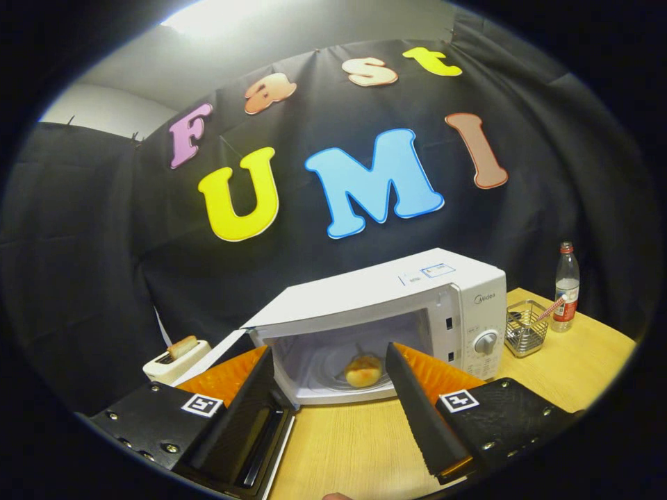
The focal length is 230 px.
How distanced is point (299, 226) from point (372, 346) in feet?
1.408

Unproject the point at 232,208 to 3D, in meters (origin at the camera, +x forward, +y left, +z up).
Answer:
(0.688, 0.332, 0.159)

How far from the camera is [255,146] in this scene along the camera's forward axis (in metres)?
0.668

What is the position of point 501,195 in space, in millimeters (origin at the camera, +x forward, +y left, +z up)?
(531, -509, 195)

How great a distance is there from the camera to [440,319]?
252 mm

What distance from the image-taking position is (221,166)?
2.265 feet

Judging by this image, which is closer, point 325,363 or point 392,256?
point 325,363

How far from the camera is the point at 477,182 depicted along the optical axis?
1.789ft

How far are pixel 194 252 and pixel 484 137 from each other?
3.541 feet

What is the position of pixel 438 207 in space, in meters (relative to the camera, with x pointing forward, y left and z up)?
(0.583, -0.296, 0.140)

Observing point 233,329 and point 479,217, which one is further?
point 233,329

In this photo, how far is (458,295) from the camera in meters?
0.233

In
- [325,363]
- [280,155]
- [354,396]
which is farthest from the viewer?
[280,155]

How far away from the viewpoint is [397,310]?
258 mm

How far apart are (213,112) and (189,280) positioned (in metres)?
0.803

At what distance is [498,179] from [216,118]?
1056mm

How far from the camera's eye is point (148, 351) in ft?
2.025

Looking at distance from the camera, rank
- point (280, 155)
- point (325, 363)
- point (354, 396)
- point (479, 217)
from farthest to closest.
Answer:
point (280, 155) → point (479, 217) → point (325, 363) → point (354, 396)

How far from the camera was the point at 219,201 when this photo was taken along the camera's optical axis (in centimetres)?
69.2

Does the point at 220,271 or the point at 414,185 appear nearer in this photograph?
the point at 414,185

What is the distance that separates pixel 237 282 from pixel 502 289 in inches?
28.04

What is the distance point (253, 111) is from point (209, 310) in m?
0.865

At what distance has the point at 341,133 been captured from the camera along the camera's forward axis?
2.005 ft
